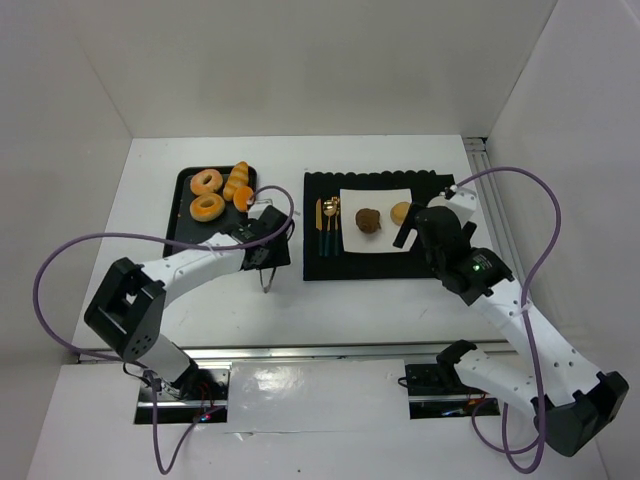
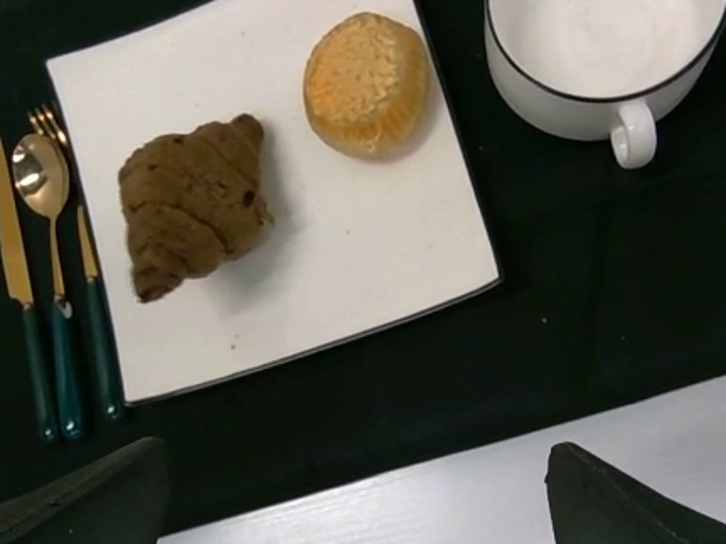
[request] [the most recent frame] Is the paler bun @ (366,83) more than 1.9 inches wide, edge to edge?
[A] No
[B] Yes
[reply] B
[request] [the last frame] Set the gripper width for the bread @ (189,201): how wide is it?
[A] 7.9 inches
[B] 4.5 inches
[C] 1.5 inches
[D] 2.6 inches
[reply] D
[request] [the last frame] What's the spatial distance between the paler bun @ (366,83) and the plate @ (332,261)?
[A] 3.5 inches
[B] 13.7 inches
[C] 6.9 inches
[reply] A
